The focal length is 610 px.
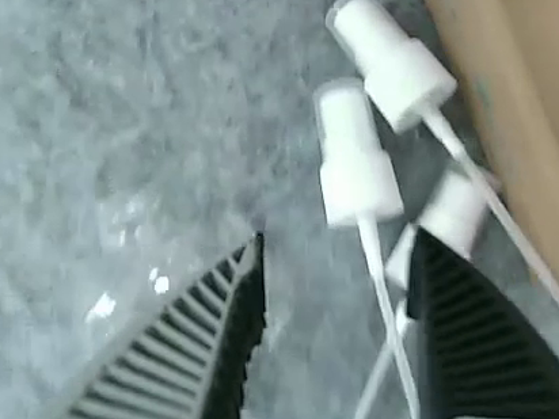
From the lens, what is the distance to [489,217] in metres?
0.192

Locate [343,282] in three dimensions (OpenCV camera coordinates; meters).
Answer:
(0.021, 0.024, 0.199)

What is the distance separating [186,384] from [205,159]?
11.5 centimetres

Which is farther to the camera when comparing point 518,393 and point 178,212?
point 178,212

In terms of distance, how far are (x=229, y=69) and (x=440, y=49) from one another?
0.068 metres

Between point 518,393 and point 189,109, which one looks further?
point 189,109

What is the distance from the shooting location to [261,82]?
7.76 inches

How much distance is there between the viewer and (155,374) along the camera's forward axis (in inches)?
3.76

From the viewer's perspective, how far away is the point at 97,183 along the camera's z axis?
20.5 centimetres

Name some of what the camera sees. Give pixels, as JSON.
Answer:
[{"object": "box wall", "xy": [497, 114]}]

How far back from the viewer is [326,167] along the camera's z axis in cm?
18.1

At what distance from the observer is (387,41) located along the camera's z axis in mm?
176

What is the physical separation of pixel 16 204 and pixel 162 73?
64 mm

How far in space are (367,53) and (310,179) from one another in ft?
0.145

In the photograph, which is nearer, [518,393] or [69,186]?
[518,393]

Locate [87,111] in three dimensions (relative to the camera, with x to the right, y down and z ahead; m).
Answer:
(-0.062, -0.032, 0.204)

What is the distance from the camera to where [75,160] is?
0.205 m

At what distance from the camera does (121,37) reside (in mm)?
201
